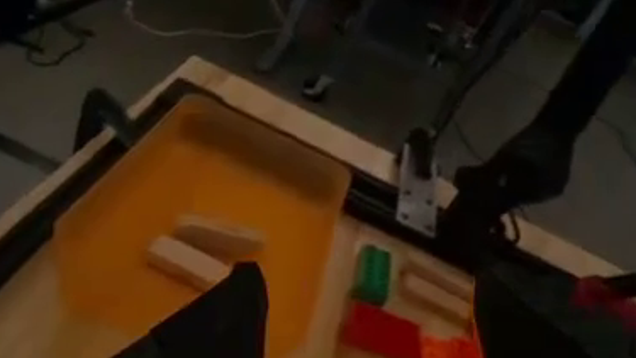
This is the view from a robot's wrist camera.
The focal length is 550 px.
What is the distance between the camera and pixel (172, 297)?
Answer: ~43.4 cm
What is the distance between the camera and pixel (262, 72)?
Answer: ~272.6 cm
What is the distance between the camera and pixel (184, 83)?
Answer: ~68.3 cm
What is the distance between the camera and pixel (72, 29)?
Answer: ~232.5 cm
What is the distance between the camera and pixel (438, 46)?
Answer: ~345.6 cm
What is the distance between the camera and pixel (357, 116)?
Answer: ~269.3 cm
